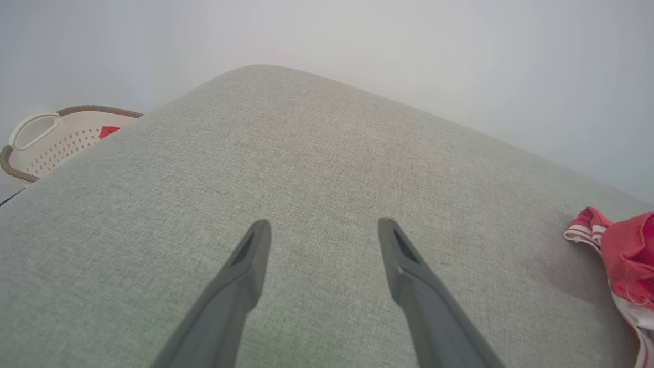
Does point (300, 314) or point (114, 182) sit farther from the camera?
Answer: Point (114, 182).
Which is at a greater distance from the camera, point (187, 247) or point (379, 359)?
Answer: Point (187, 247).
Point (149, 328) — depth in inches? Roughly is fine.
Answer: 6 in.
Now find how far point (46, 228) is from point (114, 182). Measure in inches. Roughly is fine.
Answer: 2 in.
